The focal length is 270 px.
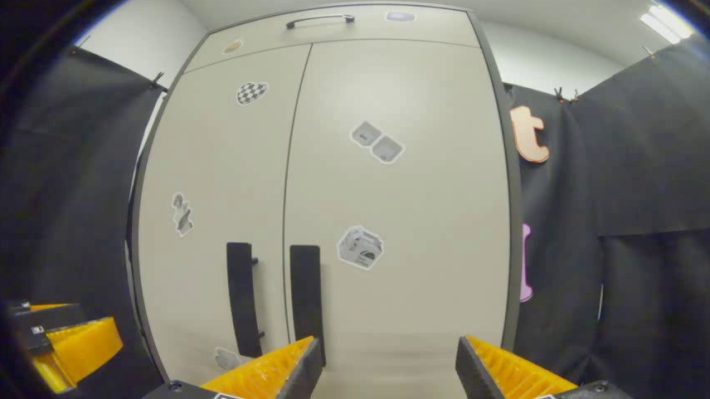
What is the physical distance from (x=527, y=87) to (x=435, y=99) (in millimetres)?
761

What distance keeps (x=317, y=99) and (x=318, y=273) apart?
0.24 meters

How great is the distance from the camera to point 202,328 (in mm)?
312

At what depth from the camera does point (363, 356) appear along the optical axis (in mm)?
250

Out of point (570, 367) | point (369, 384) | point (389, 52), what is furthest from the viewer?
point (570, 367)

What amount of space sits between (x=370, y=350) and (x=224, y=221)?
256 mm

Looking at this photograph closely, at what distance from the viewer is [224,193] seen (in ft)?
1.07

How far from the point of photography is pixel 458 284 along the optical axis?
0.25m

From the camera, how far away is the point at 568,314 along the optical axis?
56.2 cm

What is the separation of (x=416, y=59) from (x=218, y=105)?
1.001 ft

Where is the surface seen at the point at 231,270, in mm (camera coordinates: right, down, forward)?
(-147, 87, 278)

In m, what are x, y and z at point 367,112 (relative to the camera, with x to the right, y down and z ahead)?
(0.013, -0.120, 0.306)

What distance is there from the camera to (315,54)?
345 millimetres

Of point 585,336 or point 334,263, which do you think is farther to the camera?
point 585,336

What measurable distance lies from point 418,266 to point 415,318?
0.212 feet

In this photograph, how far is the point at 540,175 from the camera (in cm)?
67.5

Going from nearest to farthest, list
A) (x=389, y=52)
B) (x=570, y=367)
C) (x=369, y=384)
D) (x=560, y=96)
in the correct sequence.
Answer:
(x=369, y=384) < (x=389, y=52) < (x=570, y=367) < (x=560, y=96)

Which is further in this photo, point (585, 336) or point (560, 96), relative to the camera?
point (560, 96)

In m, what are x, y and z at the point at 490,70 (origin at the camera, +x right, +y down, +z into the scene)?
(0.175, -0.212, 0.295)

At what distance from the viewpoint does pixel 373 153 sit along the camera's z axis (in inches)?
11.54

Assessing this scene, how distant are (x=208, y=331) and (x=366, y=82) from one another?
45.4 cm

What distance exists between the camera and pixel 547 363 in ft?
1.77

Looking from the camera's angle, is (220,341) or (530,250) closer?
(220,341)
